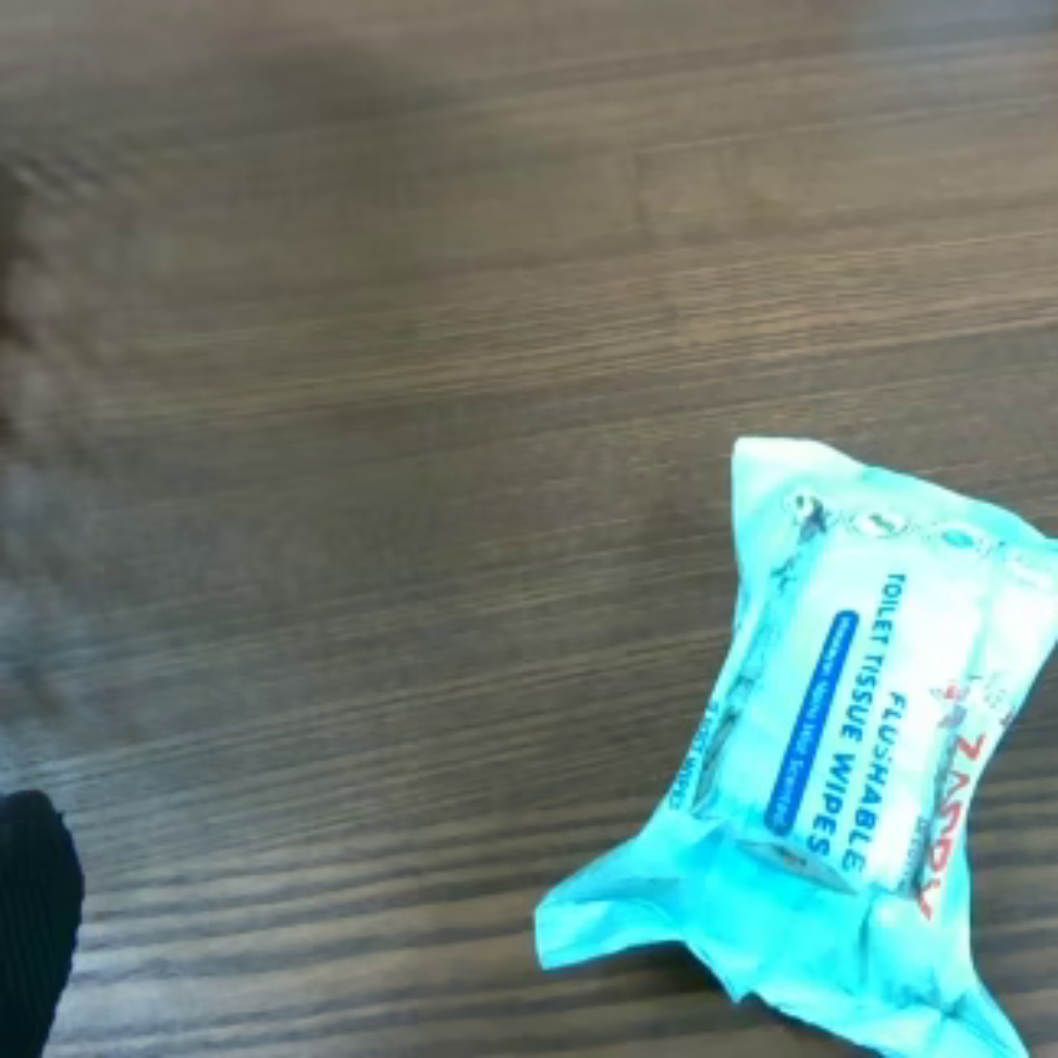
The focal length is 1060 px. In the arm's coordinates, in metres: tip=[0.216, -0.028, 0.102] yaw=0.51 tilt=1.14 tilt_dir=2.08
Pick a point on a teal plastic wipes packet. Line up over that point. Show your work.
Teal plastic wipes packet: pixel (791, 866)
Spot straight below the gripper: below the image
Error right in the image ≈ 0.026 m
Error up in the image ≈ 0.024 m
Image right, in the arm's axes = (cos(yaw), sin(yaw)) = (cos(0.51), sin(0.51)) = (0.873, 0.488)
Image up, in the arm's axes = (-sin(yaw), cos(yaw)) = (-0.488, 0.873)
Move = error right × image right + error up × image up = 0.026 × (0.873, 0.488) + 0.024 × (-0.488, 0.873) = (0.011, 0.034) m
Goal = tip + move = (0.216, -0.028) + (0.011, 0.034) = (0.227, 0.006) m
Distance to move = √(0.011² + 0.034²) = 0.036 m
Already lined up (within 0.02 m)? 0.036 ≥ 0.02, so no
